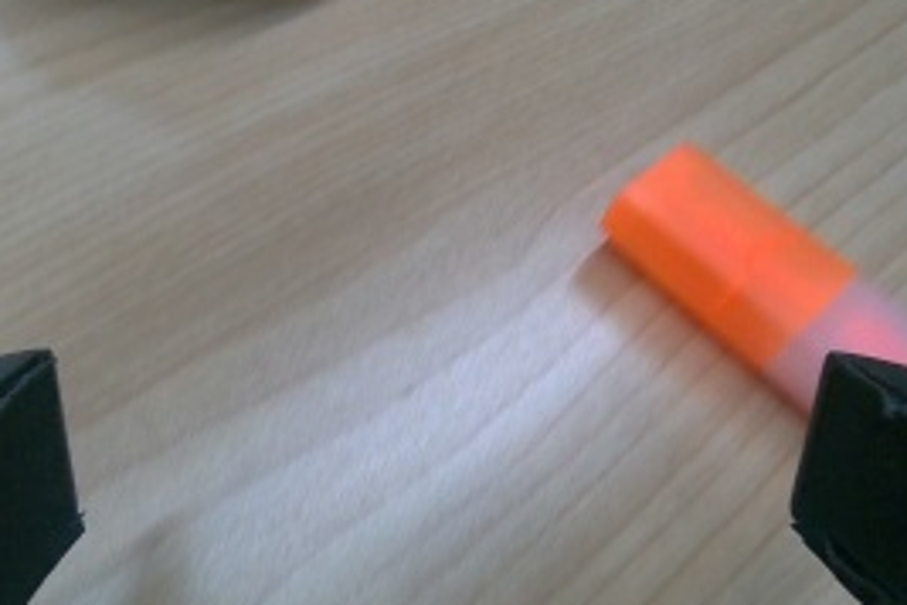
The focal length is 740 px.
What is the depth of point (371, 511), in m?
0.12
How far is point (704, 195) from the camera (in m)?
0.14
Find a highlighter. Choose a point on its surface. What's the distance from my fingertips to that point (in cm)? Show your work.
Where the fingertips would meet: at (420, 352), depth ≈ 10.8 cm
Highlighter: at (779, 297), depth ≈ 12.8 cm
Forward = object depth − fingertip depth = 12.8 − 10.8 = 2.0 cm
Right of the fingertips ≈ 6.4 cm
Down from the fingertips ≈ -1.1 cm
Straight-line distance = √(forward² + right² + down²) = √(2.0² + 6.4² + (-1.1)²) = 6.8 cm
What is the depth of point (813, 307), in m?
0.13
